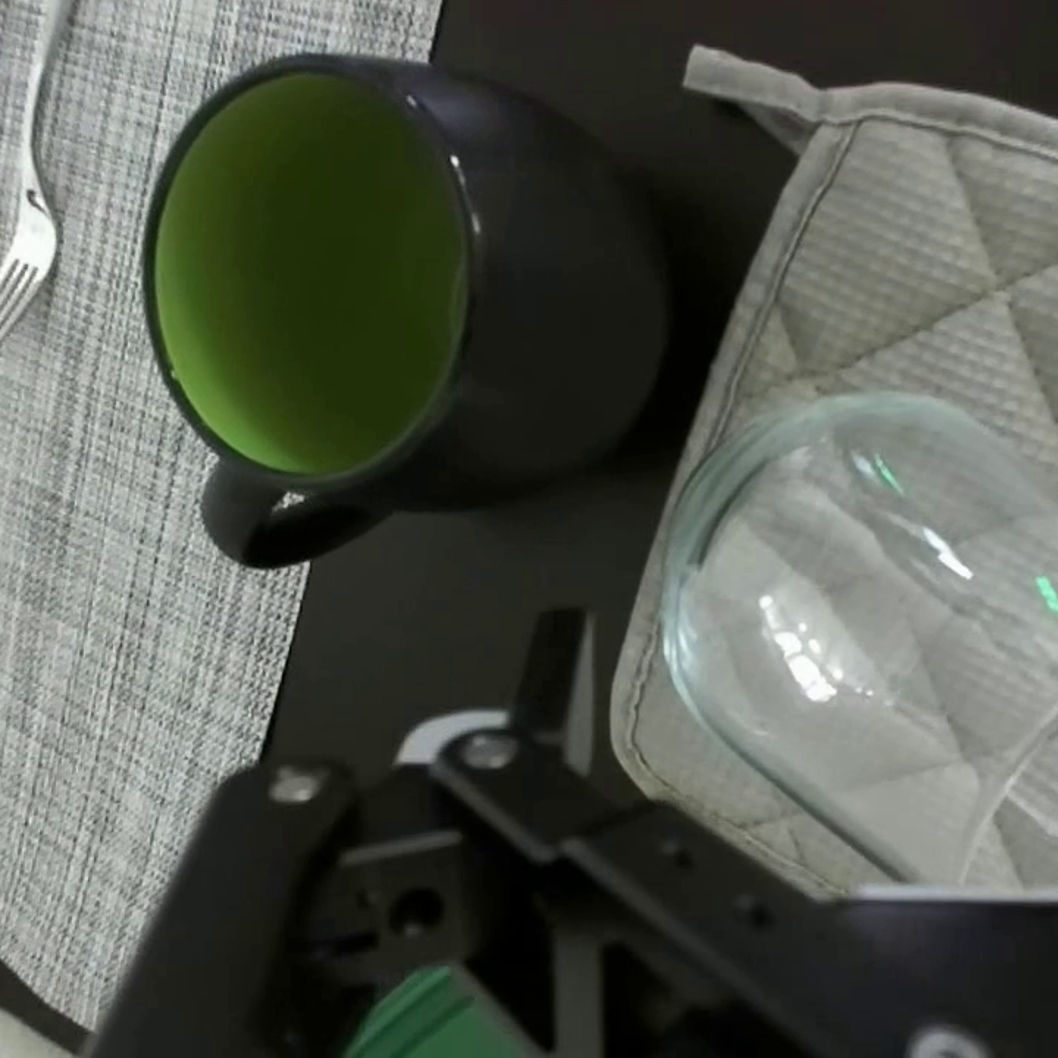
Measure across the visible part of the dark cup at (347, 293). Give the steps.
Physical size ~ 11.5 cm
Edges: (155, 350), (641, 208)
Apparent size = sqrt((641 - 155)**2 + (350 - 208)**2) = 506 px
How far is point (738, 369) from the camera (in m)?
0.29
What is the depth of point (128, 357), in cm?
38.8
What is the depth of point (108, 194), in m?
0.38
